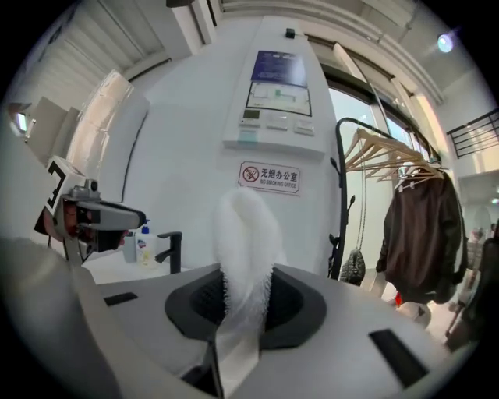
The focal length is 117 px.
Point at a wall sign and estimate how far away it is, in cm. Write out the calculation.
Position in the image: (269, 179)
Endpoints: (239, 173), (299, 182)
Apparent span = sqrt((299 - 239)^2 + (182 - 173)^2) = 61 px
Real span ≈ 24.8 cm
Depth = focal length * real span / apparent span = 117 * 24.8 / 61 = 47.6 cm
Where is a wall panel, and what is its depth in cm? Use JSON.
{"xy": [275, 97], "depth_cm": 43.3}
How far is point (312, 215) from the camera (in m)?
0.432
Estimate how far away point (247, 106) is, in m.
0.438
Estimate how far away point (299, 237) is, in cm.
43.0
